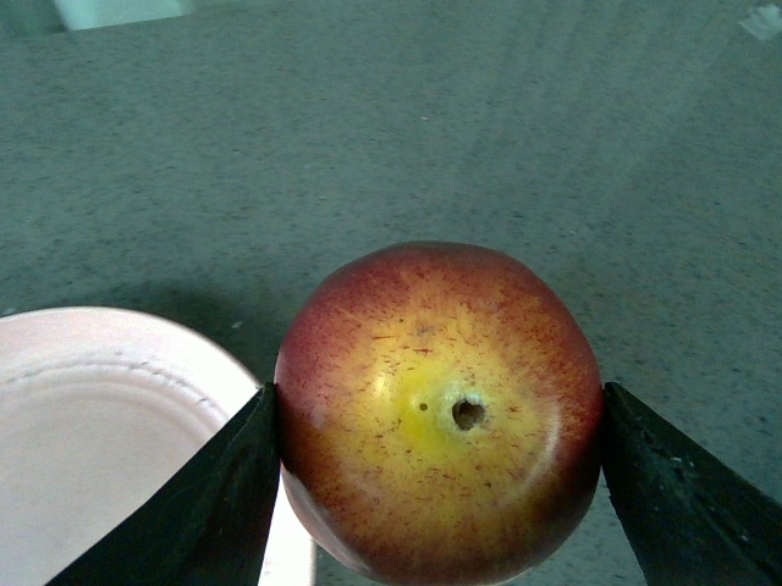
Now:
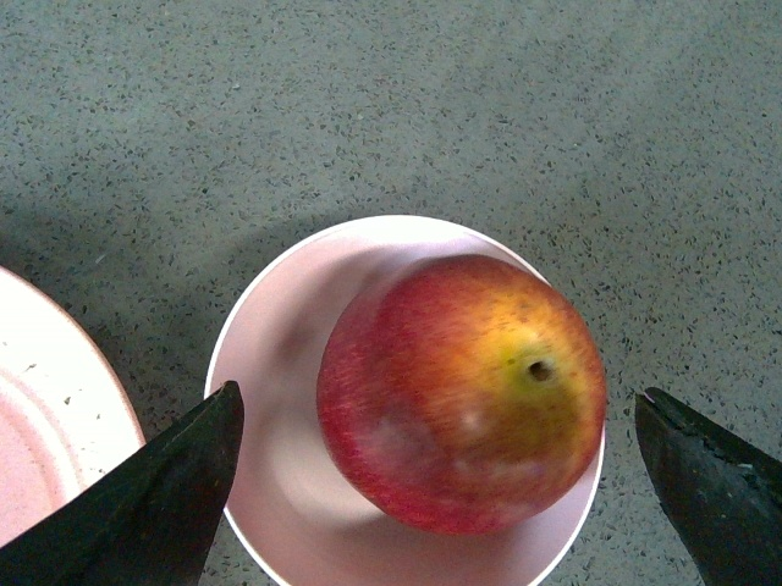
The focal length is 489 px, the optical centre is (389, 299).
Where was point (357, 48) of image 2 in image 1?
[407, 165]
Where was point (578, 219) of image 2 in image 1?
[578, 287]
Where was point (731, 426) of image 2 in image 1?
[703, 441]
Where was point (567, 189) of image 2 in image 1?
[568, 266]
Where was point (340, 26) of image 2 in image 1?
[393, 150]
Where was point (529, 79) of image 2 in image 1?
[535, 184]
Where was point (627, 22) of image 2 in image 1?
[607, 136]
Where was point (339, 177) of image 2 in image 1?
hidden
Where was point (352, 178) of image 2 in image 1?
hidden
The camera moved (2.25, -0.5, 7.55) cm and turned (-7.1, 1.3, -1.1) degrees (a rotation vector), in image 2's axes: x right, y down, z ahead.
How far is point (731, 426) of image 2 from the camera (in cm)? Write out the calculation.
In image 1: (703, 441)
Lens distortion: small
Corrected for the turn = (703, 441) rotated by (7.1, -1.3, 1.1) degrees = (677, 381)
Disparity in x = 677 − 731 = -54 px
Pixels from centre = 677 − 389 = 288 px
Depth = (focal length × move right − pixels from centre × move ahead) ÷ disparity = (489 × 2.25 − 288 × 7.55) ÷ (-54) = (1100.25 − 2174.4) ÷ (-54) = -1074.15 ÷ (-54) = 19.9 cm
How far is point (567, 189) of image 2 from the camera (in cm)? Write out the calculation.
In image 1: (568, 266)
Lens distortion: small
Corrected for the turn = (568, 266) rotated by (7.1, -1.3, 1.1) degrees = (559, 208)
Disparity in y = 208 − 189 = 19 px
Pixels from centre = 208 − 299 = -91 px
Depth = (focal length × move down − pixels from centre × move ahead) ÷ disparity = (489 × (-0.5) − (-91) × 7.55) ÷ 19 = (-244.5 − (-687.05)) ÷ 19 = 442.55 ÷ 19 = 23.3 cm
